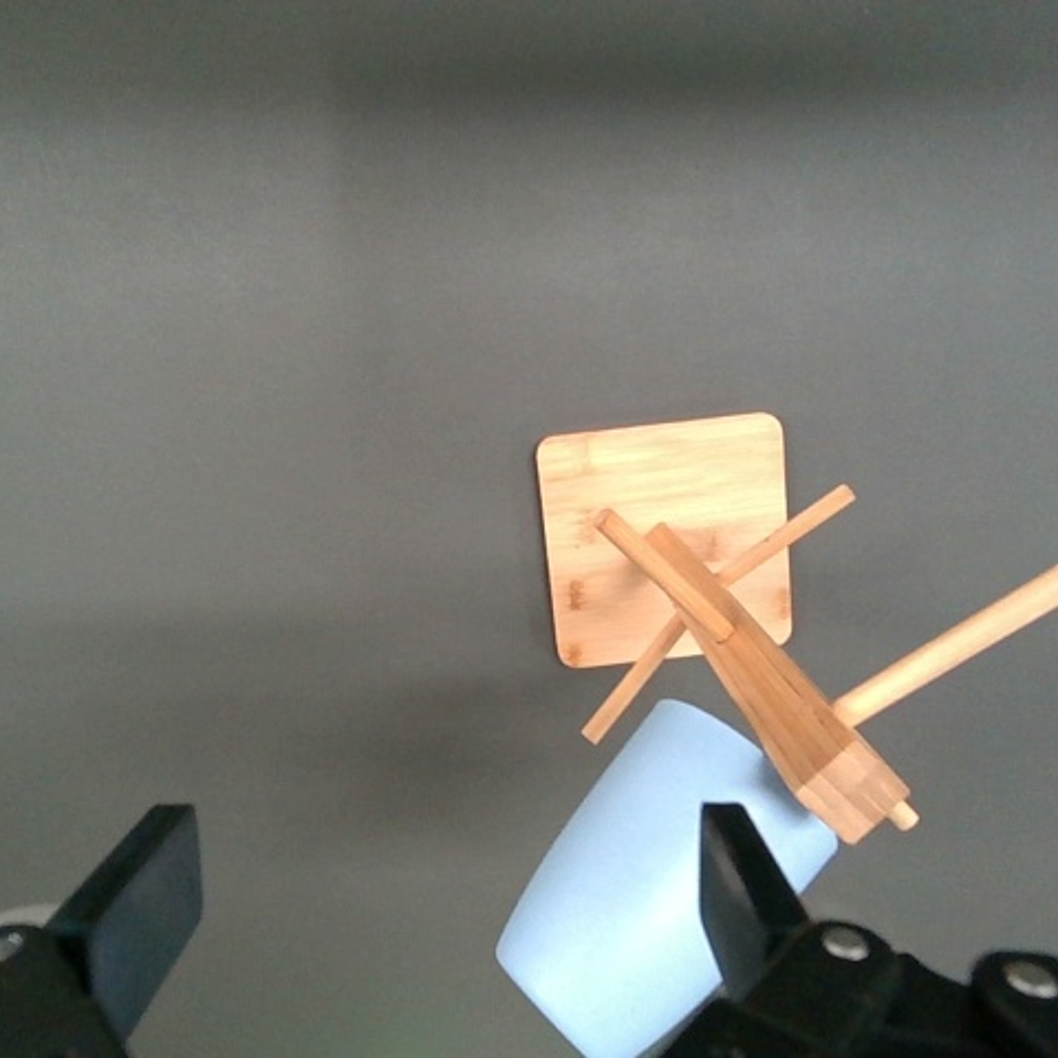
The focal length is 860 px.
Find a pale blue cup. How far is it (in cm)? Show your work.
Position in the image: (602, 946)
Edges: (542, 1011), (766, 756)
Apparent span = √((766 − 542)² + (1011 − 756)²) = 339 px
Real span ≈ 10.7 cm
Distance = focal length × real span ÷ apparent span = 860 × 10.7 ÷ 339 = 27.1 cm
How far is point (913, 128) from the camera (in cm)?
52.8
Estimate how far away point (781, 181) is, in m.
0.535
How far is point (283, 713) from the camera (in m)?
0.610
